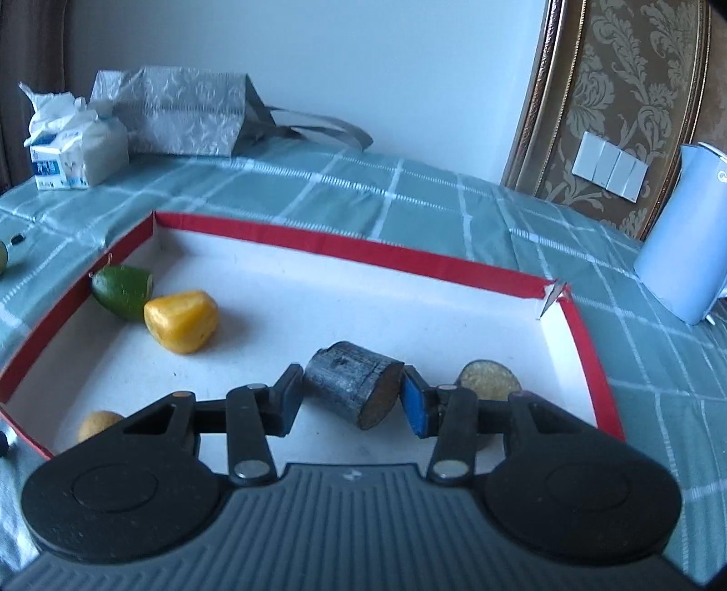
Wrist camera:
From the viewpoint of this shot, is the spot at pixel (120, 192) under 9 inches away? Return a boolean.
false

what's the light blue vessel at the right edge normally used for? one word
pouring

The point located at (345, 309) is how far from the camera?
approximately 8.6 inches

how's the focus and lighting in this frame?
mostly sharp, soft cool light

Let me know the depth of the spot at pixel (116, 57).
approximately 23.2 inches

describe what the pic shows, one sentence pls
A black two-finger gripper holds a dark grey chunky piece over a white tray with a red rim that has a few green, yellow and brownish pieces in it, on a teal checked cloth.

